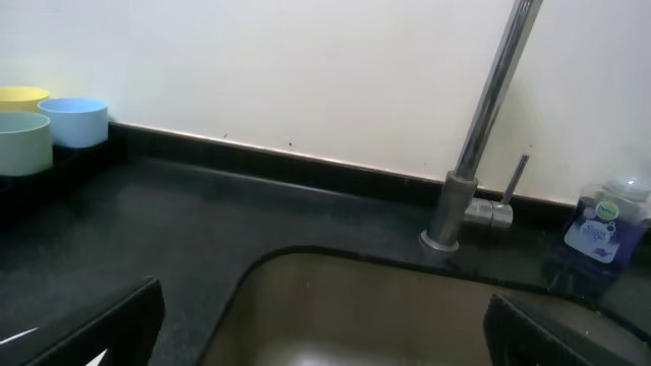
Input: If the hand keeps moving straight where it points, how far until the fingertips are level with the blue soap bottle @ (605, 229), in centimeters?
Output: 25.6 centimeters forward.
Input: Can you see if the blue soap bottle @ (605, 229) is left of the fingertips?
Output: no
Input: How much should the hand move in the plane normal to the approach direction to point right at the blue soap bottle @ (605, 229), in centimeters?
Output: 32.7 centimeters right, 15.3 centimeters down.
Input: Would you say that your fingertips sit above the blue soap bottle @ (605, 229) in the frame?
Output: No.
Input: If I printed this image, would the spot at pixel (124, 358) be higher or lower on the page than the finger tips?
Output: Lower.
